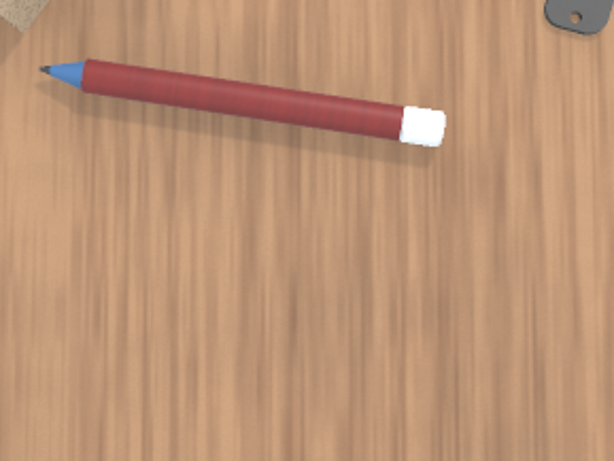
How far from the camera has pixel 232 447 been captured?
32.5cm

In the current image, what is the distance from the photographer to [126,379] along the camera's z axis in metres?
0.325

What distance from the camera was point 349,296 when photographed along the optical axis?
0.327 meters

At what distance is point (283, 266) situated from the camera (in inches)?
12.88

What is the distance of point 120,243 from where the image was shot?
0.327 meters

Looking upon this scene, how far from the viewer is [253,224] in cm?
32.7

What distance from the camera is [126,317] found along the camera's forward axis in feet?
1.069
